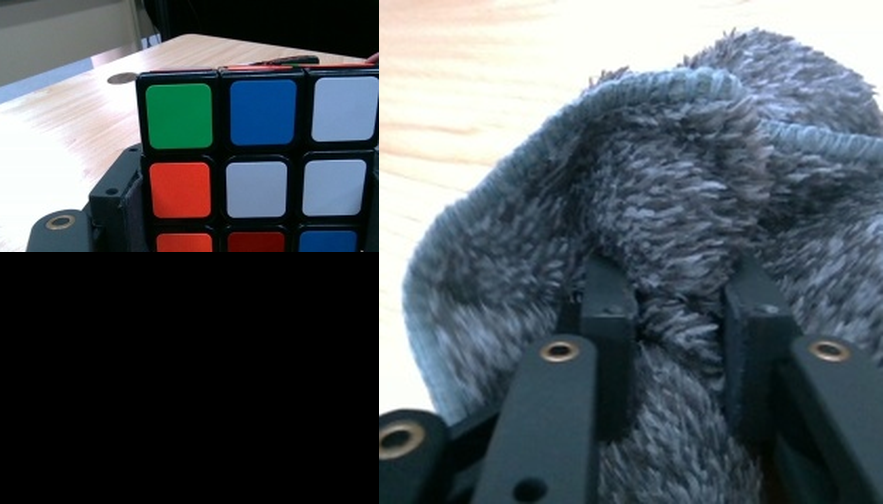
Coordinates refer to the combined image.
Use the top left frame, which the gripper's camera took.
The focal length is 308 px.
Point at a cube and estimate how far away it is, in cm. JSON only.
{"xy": [259, 177], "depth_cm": 7.7}
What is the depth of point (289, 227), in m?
0.082
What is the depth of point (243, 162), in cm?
7.6
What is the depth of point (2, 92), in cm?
139.2
